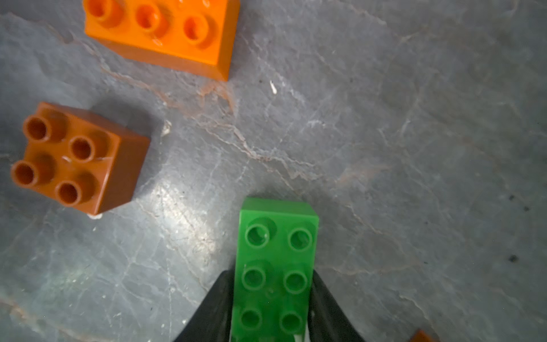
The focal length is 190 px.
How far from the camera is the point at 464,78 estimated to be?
8.8 cm

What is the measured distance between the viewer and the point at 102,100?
0.290 ft

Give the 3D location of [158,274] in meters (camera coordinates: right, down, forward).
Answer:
(-0.056, 0.050, 0.098)

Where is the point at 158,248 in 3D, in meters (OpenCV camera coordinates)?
(-0.055, 0.037, 0.096)

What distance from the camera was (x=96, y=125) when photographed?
72 mm

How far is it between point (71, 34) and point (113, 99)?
0.100 feet

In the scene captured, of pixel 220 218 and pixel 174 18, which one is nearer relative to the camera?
pixel 174 18

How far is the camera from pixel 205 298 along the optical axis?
0.074 metres

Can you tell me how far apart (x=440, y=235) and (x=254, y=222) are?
0.312ft

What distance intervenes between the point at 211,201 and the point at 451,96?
12.2 cm

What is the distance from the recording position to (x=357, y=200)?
9.4 centimetres

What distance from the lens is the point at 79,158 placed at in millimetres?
69

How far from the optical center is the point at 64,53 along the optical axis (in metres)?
0.086

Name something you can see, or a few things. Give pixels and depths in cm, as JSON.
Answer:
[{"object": "brown brick", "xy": [80, 158], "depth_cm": 6.8}, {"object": "green brick", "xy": [278, 237], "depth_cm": 7.7}]

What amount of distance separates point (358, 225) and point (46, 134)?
13.1 centimetres

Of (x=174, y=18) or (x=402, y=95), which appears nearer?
(x=174, y=18)

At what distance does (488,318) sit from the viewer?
0.101 metres
